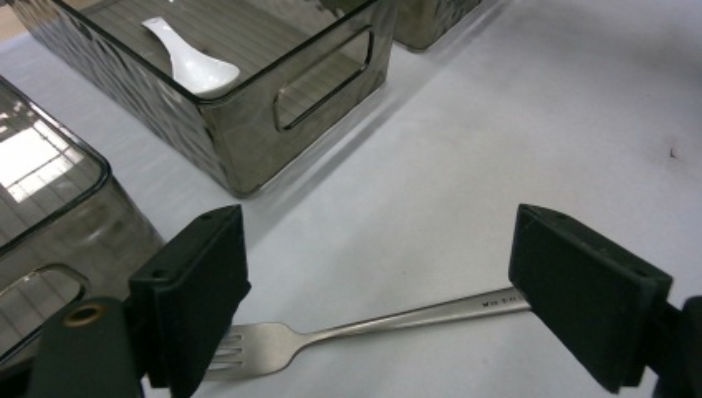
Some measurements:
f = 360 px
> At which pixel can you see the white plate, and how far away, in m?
I can't spot any white plate.
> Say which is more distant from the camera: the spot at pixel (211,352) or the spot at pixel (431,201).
the spot at pixel (431,201)
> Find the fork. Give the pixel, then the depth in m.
(365,324), 0.175 metres
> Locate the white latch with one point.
I don't see the white latch anywhere in the frame.
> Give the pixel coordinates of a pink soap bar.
I don't see the pink soap bar anywhere in the frame.
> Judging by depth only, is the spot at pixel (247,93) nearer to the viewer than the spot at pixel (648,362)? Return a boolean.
false
